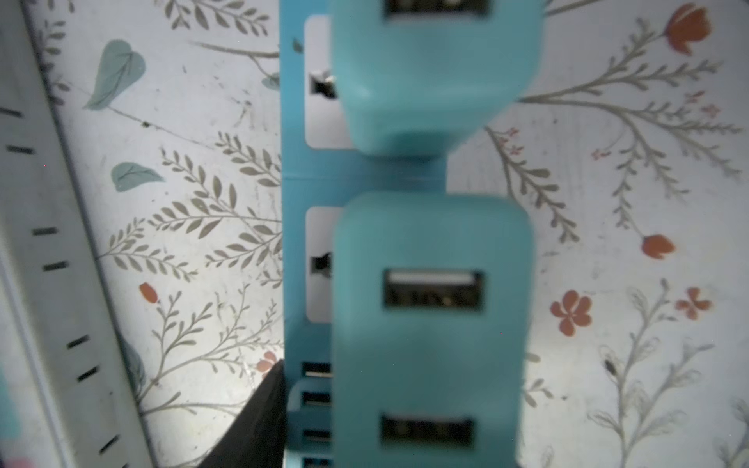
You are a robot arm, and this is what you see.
[request] Is the long white power strip at (68, 413) to the gripper's left or to its right?
[reply] Left.
